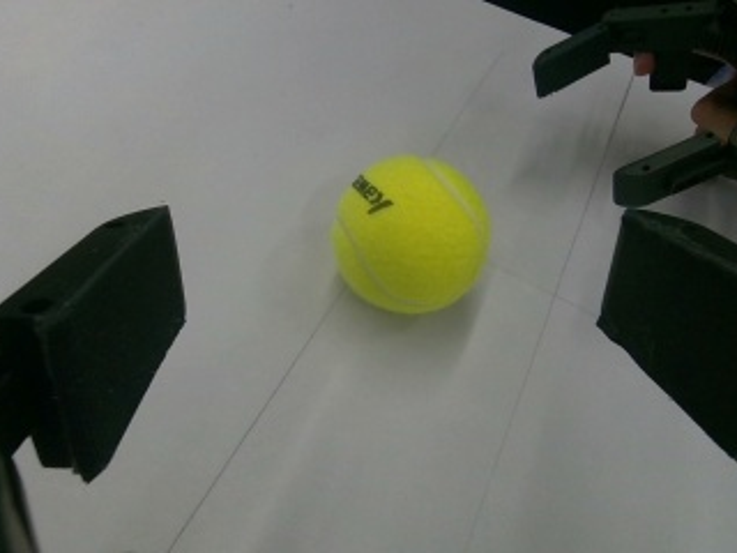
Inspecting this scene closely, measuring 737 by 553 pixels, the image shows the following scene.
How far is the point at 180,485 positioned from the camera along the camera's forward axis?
177 millimetres

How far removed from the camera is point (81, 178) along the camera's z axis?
24.6cm

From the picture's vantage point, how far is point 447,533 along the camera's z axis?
0.184m

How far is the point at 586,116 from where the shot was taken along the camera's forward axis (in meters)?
0.346

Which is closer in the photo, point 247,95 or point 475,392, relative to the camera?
point 475,392

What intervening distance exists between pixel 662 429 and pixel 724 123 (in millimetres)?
146

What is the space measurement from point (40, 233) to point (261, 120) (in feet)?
0.428

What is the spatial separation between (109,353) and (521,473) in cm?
17.5

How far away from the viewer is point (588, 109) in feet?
1.154

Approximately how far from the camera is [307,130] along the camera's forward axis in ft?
0.959

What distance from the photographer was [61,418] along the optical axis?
0.066m

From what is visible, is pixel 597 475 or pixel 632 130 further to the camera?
pixel 632 130

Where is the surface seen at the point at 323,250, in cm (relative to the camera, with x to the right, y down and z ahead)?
(-2.2, -1.3, 24.6)

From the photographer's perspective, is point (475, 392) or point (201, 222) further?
point (201, 222)

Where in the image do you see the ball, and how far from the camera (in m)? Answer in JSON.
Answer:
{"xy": [411, 233], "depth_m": 0.185}

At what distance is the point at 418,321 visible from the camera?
232 millimetres

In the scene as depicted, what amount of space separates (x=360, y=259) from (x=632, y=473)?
144 millimetres

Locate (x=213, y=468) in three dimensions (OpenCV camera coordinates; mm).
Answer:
(-57, 71, 182)
